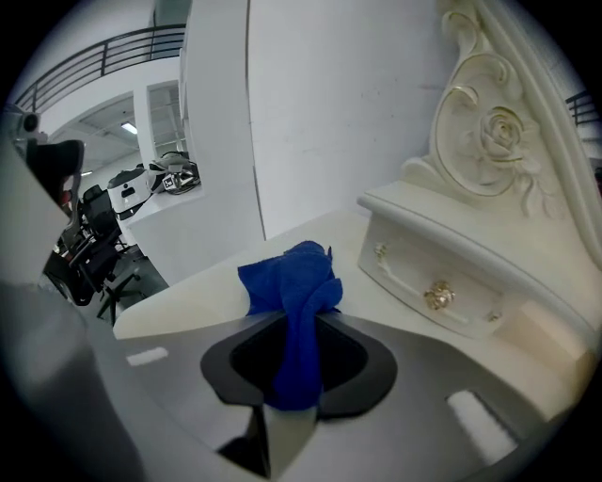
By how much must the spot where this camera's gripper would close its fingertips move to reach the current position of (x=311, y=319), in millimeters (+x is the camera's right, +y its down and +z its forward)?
(14, 4, -12)

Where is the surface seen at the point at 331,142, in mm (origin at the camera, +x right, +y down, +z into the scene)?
(70, -232, 291)

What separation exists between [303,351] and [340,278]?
0.298 ft

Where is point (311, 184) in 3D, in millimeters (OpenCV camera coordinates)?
(30, -166, 394)

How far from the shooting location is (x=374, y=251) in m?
0.136

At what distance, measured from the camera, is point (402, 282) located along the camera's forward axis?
11.5cm

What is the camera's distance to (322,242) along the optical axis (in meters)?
0.217

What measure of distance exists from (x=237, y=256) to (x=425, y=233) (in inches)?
8.45

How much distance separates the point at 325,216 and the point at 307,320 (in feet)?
0.736

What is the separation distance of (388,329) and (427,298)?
0.067 meters

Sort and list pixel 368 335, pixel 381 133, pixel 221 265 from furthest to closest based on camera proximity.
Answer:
1. pixel 381 133
2. pixel 221 265
3. pixel 368 335

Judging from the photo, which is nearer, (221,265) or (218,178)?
(221,265)

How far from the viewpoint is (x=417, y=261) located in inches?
3.86

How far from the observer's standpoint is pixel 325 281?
0.379 feet

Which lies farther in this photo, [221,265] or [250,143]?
[250,143]

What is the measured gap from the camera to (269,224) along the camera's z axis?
724 mm

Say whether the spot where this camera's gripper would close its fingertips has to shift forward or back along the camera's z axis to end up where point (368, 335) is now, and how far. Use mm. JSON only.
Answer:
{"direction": "back", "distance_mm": 43}

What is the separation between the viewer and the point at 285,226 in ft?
1.968

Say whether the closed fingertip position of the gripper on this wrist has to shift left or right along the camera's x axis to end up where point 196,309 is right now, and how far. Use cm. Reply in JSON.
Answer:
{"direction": "left", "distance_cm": 10.6}

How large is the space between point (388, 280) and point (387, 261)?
21 millimetres

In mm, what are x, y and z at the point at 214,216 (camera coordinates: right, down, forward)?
(-396, -115, 586)

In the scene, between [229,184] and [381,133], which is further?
[229,184]

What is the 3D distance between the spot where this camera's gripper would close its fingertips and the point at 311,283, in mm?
25

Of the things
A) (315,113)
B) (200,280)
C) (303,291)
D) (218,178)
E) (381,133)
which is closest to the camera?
(303,291)

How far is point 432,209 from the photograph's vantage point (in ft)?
0.307

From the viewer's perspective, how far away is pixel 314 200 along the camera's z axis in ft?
1.345

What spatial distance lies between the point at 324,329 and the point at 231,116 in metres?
0.736
